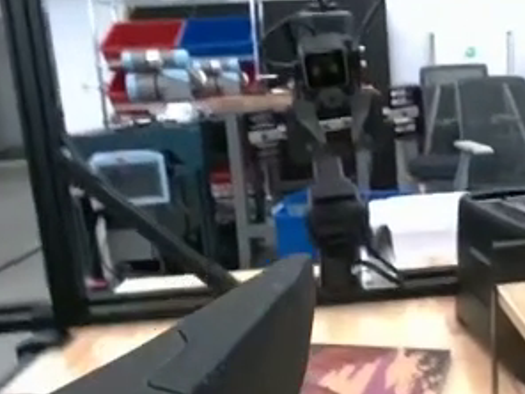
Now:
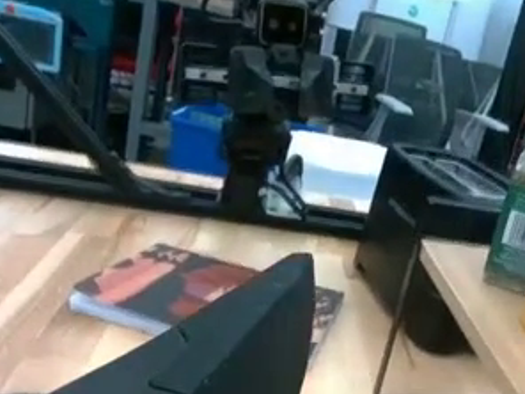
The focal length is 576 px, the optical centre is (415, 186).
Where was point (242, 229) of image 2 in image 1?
[345, 309]
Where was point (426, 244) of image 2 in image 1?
[500, 286]
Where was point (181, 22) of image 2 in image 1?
[260, 127]
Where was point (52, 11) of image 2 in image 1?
[152, 150]
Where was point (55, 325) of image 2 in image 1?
out of view
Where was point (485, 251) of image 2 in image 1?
out of view
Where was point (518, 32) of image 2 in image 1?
out of view
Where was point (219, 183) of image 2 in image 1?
[317, 270]
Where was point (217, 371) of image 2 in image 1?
on the gripper
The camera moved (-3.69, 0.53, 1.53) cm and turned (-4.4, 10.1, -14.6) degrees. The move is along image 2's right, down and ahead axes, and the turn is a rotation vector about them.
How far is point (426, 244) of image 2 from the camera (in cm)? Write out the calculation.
Same point in image 1: (500, 286)
Lens distortion: small
With the camera's turn undone = (500, 286) rotated by (4.4, -10.1, 14.6) degrees = (377, 246)
Shift in x = 377 - 426 = -49 px
Pixels from centre = 377 - 415 = -38 px
Depth = (focal length · move right - pixels from centre · move ahead) / shift = (576 · (-3.69) - (-38) · 1.53) / (-49) = (-2125.44 - (-58.14)) / (-49) = -2067.3 / (-49) = 42.2 cm
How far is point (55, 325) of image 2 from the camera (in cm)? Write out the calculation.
Same point in image 1: out of view, so can't triangulate
Depth ≈ 46.5 cm
